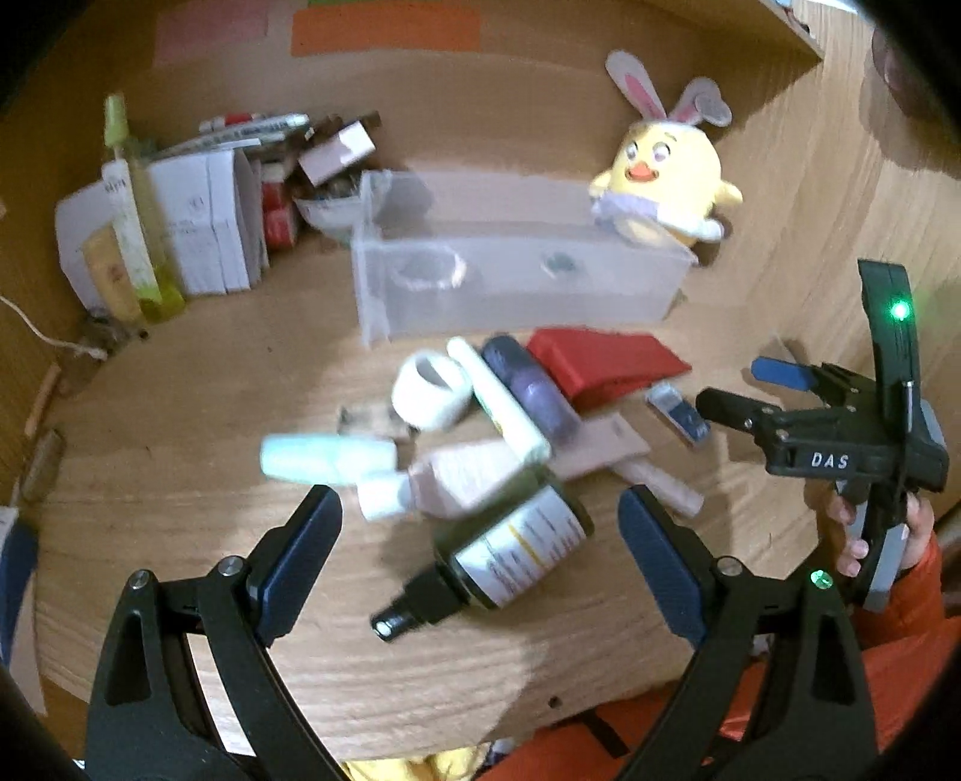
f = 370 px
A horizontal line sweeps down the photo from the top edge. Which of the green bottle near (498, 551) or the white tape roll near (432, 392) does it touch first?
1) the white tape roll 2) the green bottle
1)
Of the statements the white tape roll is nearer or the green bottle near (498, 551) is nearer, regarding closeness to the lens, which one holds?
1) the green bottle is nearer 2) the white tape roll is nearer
1)
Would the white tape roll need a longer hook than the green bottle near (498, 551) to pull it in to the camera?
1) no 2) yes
2)
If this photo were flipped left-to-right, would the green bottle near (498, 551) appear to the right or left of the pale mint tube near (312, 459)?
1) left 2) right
1)
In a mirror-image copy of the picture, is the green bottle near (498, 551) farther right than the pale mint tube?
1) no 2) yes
1)
